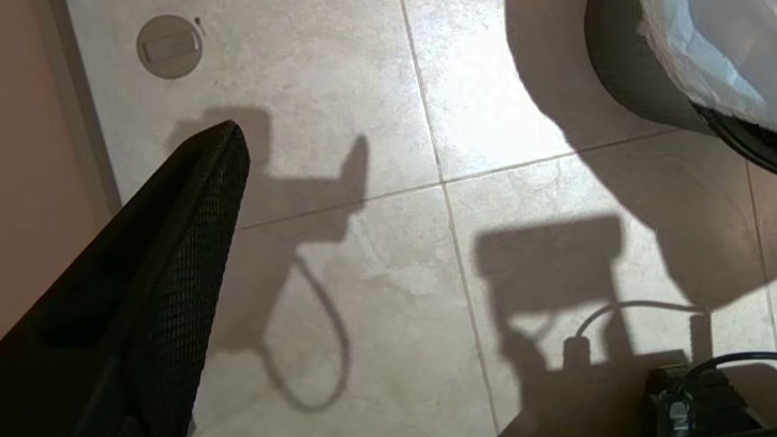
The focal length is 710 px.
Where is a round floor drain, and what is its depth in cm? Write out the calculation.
Location: (172, 40)
Edge pixels: (137, 47), (200, 47)
Apparent span = 200 - 137 = 63 px
True span: about 5.8 cm
Distance = focal length * true span / apparent span = 710 * 5.8 / 63 = 65.4 cm
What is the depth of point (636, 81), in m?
0.595
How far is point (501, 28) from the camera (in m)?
0.683
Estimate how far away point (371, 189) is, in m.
0.686
